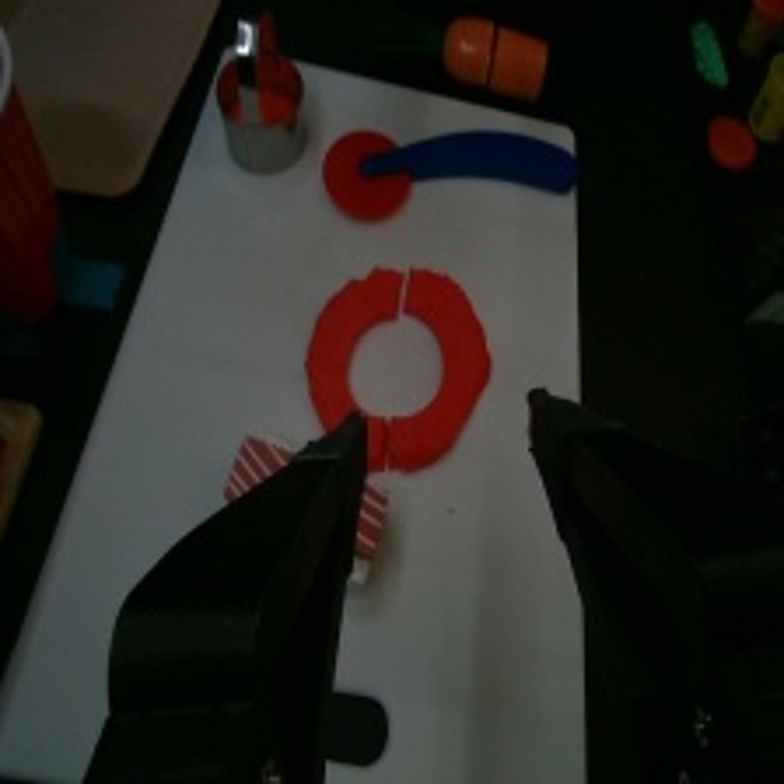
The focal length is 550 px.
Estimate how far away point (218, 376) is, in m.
0.284
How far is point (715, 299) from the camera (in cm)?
33.6
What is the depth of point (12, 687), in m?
0.226
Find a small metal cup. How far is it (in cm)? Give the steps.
Position in the image: (264, 127)
Endpoints: (222, 115), (299, 115)
Size in the image = 299 - 222 = 77 px
Real size ≈ 4.2 cm
Distance from the camera = focal length * real size / size in the image = 550 * 4.2 / 77 = 30.0 cm
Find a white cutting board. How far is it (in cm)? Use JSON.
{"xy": [467, 624], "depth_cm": 25.5}
